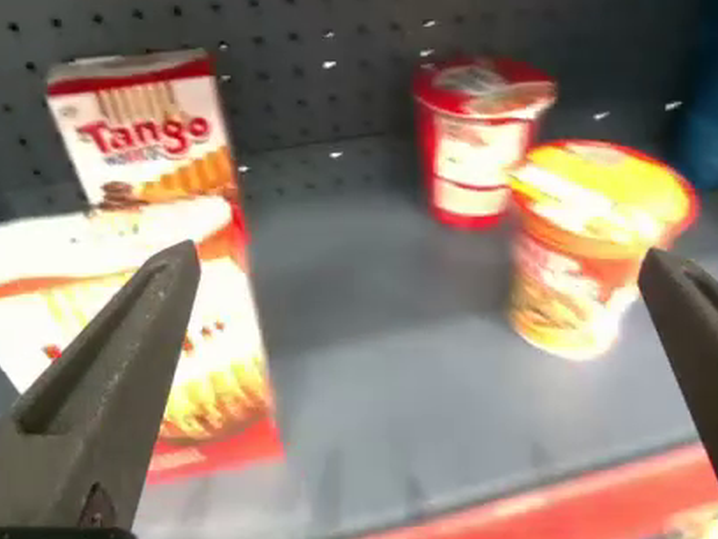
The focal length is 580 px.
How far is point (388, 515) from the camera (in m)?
0.296
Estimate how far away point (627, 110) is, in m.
0.578
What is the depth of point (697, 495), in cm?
31.3
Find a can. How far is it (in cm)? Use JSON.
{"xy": [484, 95], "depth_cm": 43.4}
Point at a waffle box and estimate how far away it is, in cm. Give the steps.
Pixel: (132, 104)
Endpoints: (62, 137), (225, 123)
Apparent size = sqrt((225 - 62)**2 + (137 - 123)**2) = 164 px
True size ~ 11.0 cm
Distance = focal length * true size / apparent size = 580 * 11.0 / 164 = 38.9 cm
